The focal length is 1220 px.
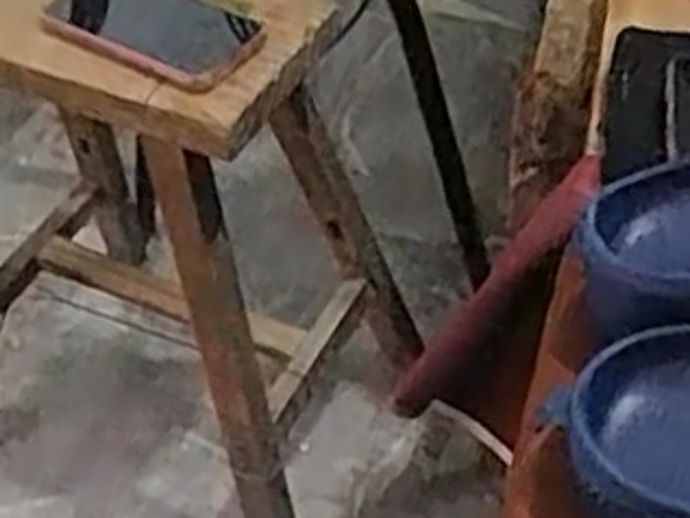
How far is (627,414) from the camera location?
16.91 inches

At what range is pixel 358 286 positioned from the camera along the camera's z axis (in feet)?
3.811

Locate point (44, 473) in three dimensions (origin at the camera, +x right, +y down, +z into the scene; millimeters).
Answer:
(-311, 222, 1261)

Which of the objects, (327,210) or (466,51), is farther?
(466,51)

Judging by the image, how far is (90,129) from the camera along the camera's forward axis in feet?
4.063

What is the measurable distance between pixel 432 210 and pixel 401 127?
0.902 ft

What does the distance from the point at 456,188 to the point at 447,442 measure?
28.0cm

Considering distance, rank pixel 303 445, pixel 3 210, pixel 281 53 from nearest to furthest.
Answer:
pixel 281 53, pixel 303 445, pixel 3 210

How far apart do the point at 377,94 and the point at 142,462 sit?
724 millimetres

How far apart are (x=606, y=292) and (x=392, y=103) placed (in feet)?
4.385

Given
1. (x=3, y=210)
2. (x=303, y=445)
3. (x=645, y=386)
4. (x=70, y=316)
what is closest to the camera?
(x=645, y=386)

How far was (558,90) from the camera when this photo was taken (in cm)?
65.9

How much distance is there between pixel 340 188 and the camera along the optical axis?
1066mm

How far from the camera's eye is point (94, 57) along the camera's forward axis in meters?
0.885

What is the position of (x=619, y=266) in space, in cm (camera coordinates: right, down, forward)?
(10.1, 0.3, 45.3)

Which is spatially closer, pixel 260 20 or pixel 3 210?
pixel 260 20

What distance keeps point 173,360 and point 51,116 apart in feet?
1.639

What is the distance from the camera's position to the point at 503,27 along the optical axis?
1.749 meters

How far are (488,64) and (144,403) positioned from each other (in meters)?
0.783

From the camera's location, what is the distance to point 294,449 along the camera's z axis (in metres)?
1.273

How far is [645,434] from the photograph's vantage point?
425 millimetres

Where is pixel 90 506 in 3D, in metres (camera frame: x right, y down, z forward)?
(-0.256, 0.249, 1.227)

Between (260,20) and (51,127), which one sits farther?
(51,127)
